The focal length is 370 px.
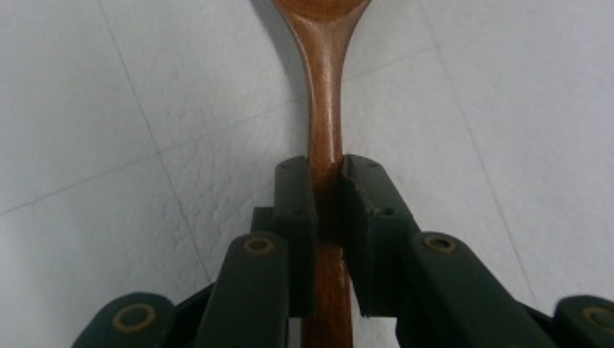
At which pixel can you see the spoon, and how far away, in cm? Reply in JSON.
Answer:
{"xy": [324, 90], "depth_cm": 9.0}

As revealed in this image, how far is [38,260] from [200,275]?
0.050 metres

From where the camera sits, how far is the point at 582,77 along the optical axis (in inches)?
4.73

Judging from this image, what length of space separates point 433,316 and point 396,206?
0.075 ft

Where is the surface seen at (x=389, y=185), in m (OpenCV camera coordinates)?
(0.018, 0.003, 0.082)

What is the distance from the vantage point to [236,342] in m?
0.049

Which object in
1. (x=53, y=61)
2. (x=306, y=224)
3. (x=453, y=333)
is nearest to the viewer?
(x=453, y=333)

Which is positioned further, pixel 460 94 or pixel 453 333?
pixel 460 94

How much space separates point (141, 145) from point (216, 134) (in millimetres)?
23

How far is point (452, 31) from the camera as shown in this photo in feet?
0.380

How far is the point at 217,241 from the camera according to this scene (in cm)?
11.4

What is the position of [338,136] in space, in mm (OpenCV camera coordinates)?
(8, -10, 96)

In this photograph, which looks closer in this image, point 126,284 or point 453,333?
point 453,333

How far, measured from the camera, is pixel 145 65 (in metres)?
0.109

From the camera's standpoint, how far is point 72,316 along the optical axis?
0.112m

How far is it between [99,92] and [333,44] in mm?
72

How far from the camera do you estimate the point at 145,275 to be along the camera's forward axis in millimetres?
113

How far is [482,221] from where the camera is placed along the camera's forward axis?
12.0cm
